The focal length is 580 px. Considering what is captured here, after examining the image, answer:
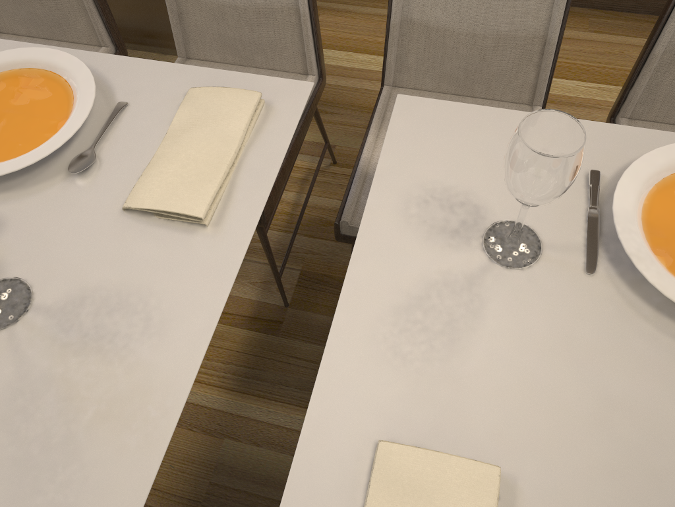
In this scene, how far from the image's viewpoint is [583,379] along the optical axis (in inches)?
28.4

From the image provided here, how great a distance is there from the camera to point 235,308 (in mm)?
1653

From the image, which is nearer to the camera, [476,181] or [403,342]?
[403,342]

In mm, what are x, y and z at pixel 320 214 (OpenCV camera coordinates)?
(-52, -44, 1823)

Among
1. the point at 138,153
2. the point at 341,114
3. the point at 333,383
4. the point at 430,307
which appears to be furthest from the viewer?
the point at 341,114

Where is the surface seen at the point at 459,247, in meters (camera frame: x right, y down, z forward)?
(0.18, 0.03, 0.84)

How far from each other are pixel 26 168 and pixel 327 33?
1.58m

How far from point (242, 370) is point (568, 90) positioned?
1477 mm

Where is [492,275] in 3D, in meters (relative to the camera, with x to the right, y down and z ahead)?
(0.21, 0.06, 0.81)

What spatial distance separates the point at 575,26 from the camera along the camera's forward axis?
2.27m

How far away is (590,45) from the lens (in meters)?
2.20

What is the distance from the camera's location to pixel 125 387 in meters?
0.75

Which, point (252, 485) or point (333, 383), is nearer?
point (333, 383)

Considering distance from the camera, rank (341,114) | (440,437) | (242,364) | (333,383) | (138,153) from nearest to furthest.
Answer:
(440,437) → (333,383) → (138,153) → (242,364) → (341,114)

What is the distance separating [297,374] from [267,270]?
33 centimetres

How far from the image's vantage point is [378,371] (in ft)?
2.43

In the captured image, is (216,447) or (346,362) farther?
(216,447)

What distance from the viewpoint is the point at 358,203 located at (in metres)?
1.25

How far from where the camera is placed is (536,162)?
2.10 ft

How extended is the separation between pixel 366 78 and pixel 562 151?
1.54 meters

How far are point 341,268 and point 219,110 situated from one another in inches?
32.1

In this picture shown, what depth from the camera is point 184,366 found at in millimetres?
758

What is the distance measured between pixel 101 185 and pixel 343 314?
455mm
